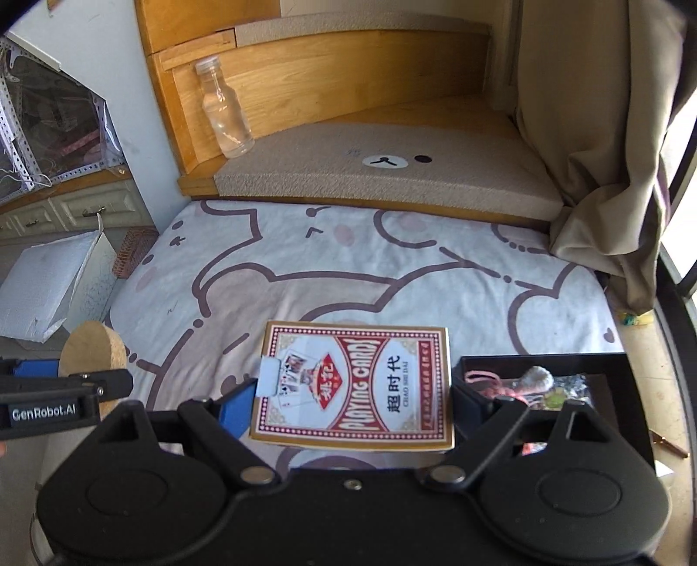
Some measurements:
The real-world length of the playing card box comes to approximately 7.4 centimetres.
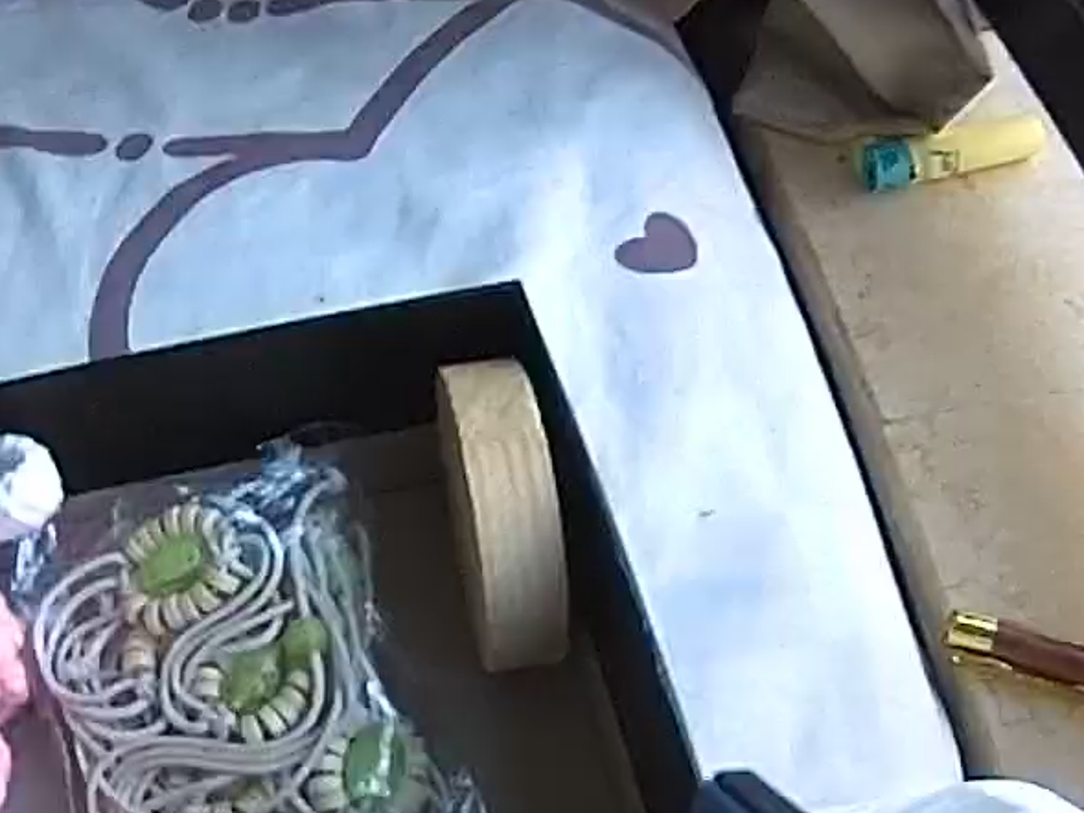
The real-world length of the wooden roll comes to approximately 6.5 centimetres.
